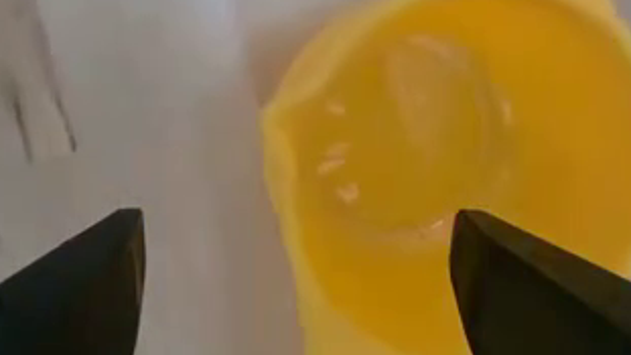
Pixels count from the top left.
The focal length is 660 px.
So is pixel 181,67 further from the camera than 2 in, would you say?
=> Yes.
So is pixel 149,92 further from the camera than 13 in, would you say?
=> No.
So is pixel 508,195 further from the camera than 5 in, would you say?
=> Yes.
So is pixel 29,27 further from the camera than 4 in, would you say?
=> Yes.
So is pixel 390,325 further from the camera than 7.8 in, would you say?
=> No.
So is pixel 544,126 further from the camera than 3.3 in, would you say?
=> Yes.
